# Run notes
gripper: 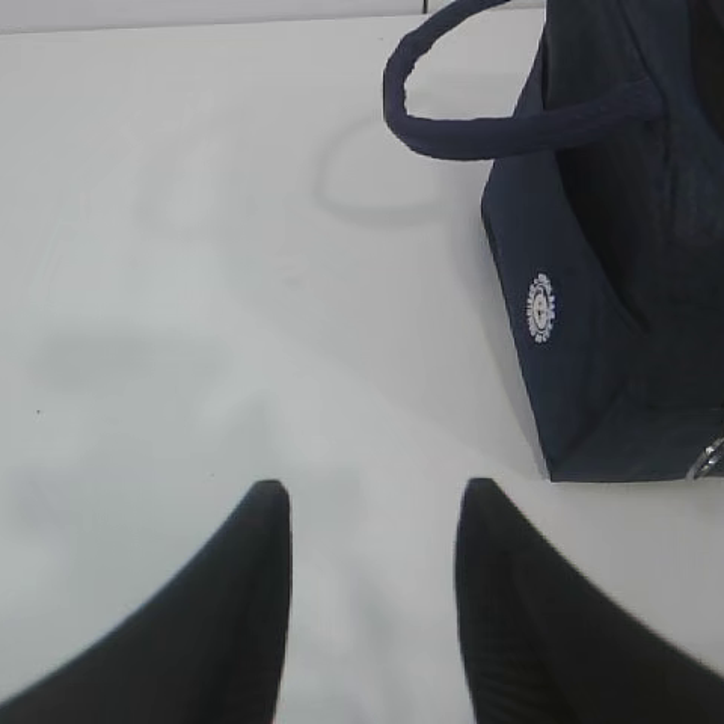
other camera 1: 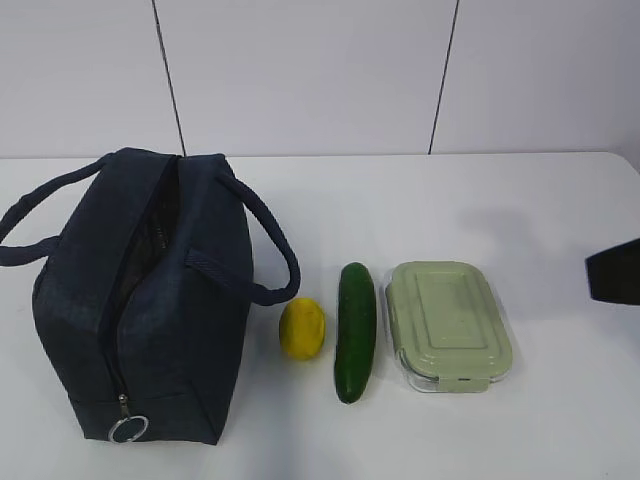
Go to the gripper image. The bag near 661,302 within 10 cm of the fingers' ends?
No
